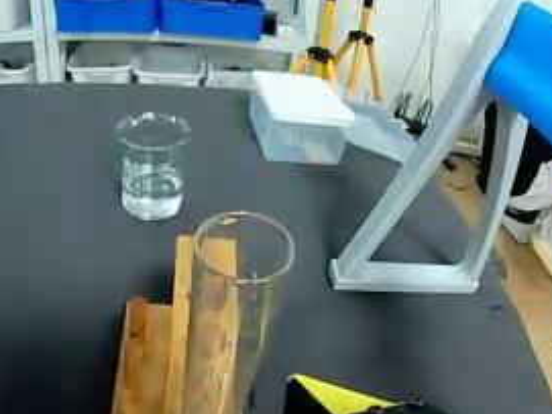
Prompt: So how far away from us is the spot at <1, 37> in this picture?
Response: About 146 cm

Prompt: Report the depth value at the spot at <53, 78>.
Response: About 166 cm

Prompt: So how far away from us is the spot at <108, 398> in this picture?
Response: About 25 cm

